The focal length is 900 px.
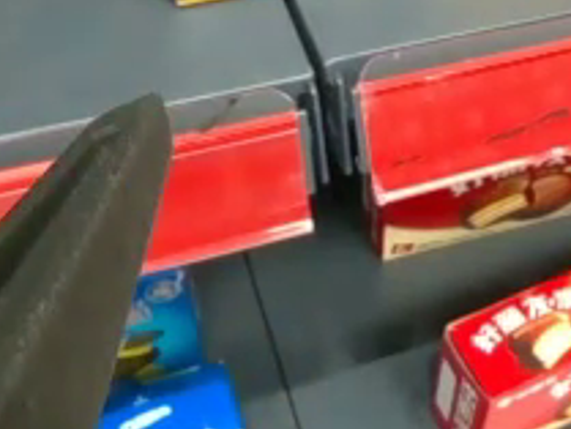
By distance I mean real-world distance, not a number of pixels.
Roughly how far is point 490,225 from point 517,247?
32 mm

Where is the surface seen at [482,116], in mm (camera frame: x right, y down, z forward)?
(61, -30, 270)

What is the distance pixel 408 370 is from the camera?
25.60 inches

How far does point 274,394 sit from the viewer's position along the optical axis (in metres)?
0.65

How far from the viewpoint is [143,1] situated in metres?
0.29

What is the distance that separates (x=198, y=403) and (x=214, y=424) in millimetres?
15

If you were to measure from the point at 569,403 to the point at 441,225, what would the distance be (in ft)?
0.58

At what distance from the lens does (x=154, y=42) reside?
0.28m

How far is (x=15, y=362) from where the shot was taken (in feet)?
0.28

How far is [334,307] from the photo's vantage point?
2.246 ft

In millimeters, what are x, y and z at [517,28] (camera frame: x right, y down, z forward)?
(72, -57, 265)

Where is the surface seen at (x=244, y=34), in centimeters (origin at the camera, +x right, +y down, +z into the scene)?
(-1.1, -5.5, 27.4)

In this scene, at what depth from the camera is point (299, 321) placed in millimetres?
681

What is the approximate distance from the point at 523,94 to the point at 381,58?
47mm

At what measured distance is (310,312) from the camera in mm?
685

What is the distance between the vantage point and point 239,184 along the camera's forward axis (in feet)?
0.87
